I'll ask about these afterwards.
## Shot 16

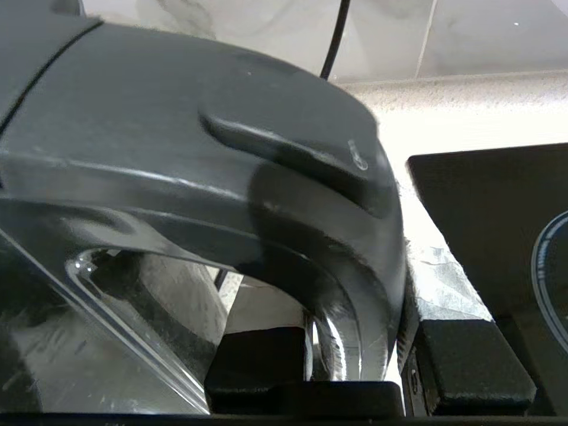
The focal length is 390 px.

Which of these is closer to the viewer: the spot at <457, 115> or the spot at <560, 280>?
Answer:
spot at <560, 280>
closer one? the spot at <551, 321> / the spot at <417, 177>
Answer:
spot at <551, 321>
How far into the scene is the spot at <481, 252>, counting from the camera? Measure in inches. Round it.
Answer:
12
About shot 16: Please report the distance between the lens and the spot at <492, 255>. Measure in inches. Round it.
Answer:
12
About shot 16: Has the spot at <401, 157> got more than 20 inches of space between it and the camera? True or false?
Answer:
False
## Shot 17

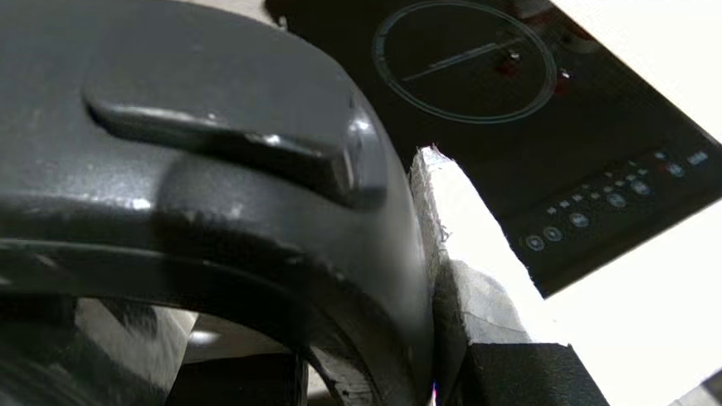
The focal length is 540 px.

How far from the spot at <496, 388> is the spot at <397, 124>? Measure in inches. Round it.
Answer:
18
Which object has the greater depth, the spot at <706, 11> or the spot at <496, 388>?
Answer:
spot at <706, 11>
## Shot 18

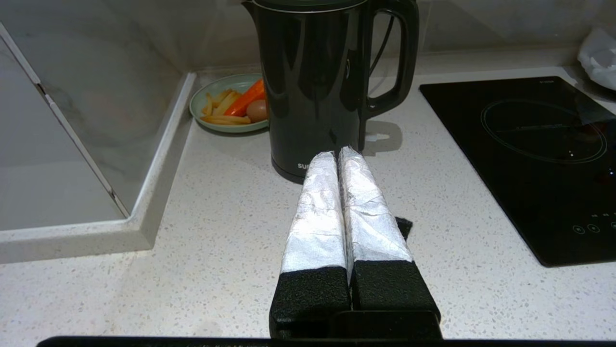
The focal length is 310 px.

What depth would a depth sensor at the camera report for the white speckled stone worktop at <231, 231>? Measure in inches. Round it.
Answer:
16
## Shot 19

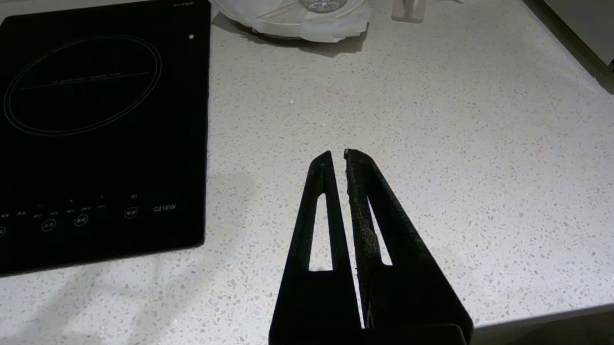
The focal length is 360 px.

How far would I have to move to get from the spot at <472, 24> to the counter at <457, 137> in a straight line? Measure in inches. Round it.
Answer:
9
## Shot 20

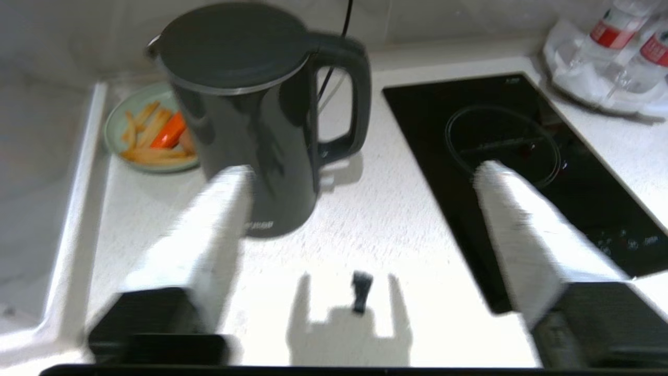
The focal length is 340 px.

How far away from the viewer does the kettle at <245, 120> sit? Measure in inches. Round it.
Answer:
11
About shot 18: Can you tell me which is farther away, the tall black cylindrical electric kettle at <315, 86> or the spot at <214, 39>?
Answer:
spot at <214, 39>
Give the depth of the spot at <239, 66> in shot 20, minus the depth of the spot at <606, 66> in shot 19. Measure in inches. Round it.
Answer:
-5
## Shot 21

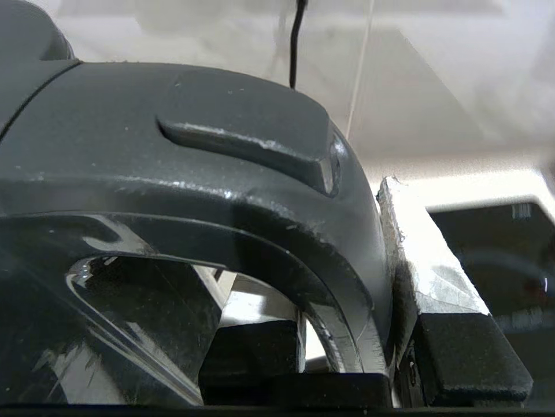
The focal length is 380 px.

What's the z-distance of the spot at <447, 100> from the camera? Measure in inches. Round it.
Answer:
18
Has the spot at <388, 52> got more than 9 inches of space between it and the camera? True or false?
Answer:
True
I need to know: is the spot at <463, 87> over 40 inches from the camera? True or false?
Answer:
False
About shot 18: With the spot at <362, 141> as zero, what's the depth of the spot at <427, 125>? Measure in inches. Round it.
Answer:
4
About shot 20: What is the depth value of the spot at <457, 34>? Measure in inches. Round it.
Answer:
26
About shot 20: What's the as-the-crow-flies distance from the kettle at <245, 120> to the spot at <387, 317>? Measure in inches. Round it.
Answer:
11
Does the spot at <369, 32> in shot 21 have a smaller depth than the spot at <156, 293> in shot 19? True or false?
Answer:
False
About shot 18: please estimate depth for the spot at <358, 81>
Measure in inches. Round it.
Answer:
15
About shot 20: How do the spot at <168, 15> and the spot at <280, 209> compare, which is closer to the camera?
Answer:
spot at <280, 209>
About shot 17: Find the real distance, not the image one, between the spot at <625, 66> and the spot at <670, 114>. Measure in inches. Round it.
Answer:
3
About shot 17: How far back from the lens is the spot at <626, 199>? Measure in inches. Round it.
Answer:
20
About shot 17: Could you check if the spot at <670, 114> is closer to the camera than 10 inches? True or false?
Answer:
False
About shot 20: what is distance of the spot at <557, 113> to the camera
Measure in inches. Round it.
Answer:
24
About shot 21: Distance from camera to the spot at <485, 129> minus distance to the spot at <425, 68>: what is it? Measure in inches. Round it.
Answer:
3
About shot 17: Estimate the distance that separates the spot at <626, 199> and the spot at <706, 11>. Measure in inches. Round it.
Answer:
13
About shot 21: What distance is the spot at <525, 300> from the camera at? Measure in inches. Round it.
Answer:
16
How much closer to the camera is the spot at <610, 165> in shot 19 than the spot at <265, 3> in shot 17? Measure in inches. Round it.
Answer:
10
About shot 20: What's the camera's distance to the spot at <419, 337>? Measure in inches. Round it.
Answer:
15
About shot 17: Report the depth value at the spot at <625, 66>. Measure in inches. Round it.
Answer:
24
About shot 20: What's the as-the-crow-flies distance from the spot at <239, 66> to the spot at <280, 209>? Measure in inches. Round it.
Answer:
7
